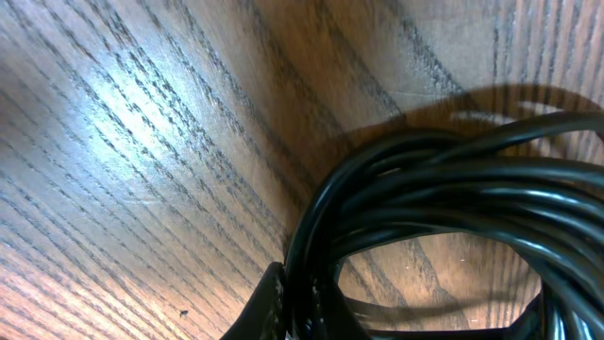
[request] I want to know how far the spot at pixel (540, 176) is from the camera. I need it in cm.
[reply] 8 cm
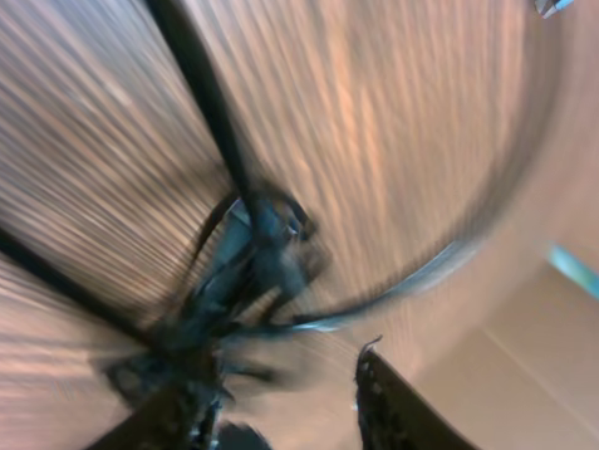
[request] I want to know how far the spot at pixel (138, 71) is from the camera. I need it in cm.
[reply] 12 cm
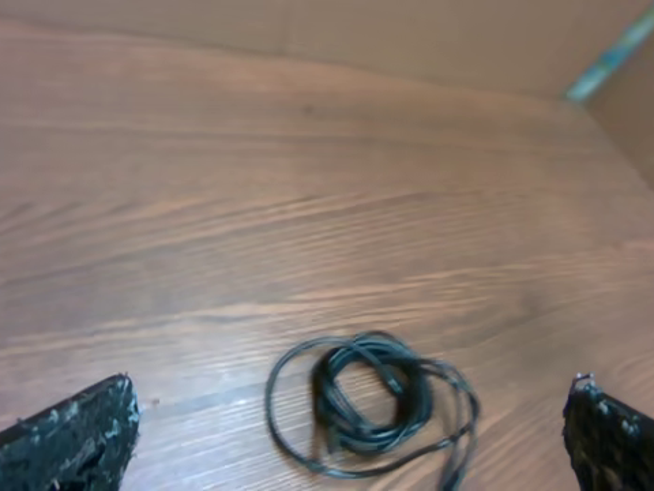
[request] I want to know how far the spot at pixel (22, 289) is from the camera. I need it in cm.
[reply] 35 cm
